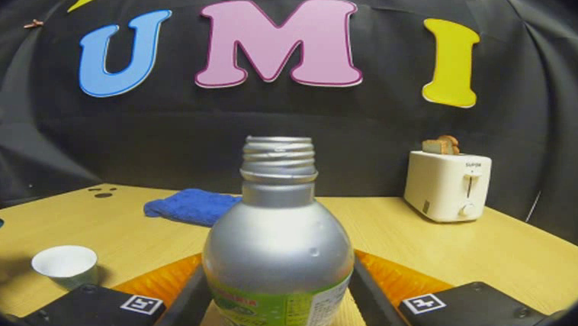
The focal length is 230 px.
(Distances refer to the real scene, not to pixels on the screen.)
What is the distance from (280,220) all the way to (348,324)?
0.16m

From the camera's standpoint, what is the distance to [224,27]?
0.41 meters

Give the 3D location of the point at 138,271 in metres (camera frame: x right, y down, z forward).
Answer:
(-0.179, 0.143, 0.197)

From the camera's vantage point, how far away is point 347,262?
0.09 m

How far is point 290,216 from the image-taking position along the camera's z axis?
88 millimetres

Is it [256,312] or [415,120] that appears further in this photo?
[415,120]

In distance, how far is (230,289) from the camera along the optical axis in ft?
0.25

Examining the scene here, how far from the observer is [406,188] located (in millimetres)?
523

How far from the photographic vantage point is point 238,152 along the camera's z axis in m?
0.52

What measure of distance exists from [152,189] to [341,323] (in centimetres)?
58.1

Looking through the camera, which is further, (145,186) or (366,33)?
(145,186)

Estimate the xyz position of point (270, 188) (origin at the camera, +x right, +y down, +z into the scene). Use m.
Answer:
(-0.007, 0.011, 0.087)

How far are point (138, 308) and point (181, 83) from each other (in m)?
0.52

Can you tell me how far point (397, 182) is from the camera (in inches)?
21.08

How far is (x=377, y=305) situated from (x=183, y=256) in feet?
0.84

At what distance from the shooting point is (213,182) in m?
0.54

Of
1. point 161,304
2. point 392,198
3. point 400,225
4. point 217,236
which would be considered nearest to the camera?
point 161,304

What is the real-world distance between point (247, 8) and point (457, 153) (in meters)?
0.63

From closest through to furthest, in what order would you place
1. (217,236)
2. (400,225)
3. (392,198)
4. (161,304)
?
(161,304) → (217,236) → (400,225) → (392,198)

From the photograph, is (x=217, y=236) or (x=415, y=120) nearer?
(x=217, y=236)

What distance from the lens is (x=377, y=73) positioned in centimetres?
44.7

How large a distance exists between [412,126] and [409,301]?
51.1 cm

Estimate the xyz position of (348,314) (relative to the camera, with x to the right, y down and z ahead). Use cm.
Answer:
(5.8, 15.7, 16.3)
